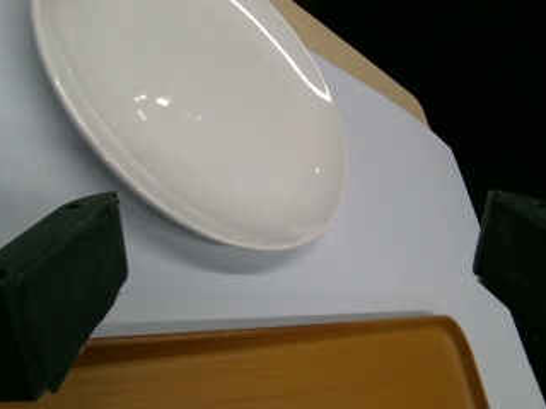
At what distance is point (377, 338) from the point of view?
237mm

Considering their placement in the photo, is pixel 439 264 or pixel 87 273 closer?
pixel 87 273

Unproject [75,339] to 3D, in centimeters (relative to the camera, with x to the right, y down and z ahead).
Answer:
(-3.9, 2.7, 7.3)

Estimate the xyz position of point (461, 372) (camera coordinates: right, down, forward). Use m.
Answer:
(0.154, 0.138, 0.299)

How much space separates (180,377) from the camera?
0.141 meters

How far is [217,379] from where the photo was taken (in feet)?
0.496

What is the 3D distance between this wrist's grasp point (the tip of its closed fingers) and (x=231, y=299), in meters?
0.081

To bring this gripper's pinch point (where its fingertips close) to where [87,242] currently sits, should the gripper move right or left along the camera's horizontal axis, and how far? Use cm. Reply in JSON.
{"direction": "left", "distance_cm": 4.8}

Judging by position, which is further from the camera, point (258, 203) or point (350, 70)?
point (350, 70)

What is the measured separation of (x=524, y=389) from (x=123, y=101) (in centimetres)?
48.1

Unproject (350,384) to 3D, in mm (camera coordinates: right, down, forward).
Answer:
(43, 100, 204)

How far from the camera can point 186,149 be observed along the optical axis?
185 mm

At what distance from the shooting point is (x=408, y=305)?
0.934 feet

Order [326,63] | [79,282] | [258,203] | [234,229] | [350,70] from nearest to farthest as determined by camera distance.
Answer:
[79,282]
[234,229]
[258,203]
[326,63]
[350,70]

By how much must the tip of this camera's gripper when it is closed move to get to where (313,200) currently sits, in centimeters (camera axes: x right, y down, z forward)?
(1.4, -0.5, 12.0)

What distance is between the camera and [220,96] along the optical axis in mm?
218

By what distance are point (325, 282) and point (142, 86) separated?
0.149 metres

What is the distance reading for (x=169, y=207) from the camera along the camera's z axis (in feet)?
0.503

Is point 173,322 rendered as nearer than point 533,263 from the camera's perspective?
No

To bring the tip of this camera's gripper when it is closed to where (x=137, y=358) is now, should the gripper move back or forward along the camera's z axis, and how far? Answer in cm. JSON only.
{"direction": "forward", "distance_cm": 2.1}

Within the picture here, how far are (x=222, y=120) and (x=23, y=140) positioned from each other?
0.332ft

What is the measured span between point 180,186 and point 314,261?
0.315ft

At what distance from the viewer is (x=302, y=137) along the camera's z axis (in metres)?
0.259

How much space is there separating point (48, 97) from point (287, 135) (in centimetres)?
14.2

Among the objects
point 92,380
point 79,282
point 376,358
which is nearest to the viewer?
point 79,282

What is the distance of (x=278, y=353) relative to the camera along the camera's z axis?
178 mm

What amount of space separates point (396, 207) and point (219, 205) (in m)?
0.201
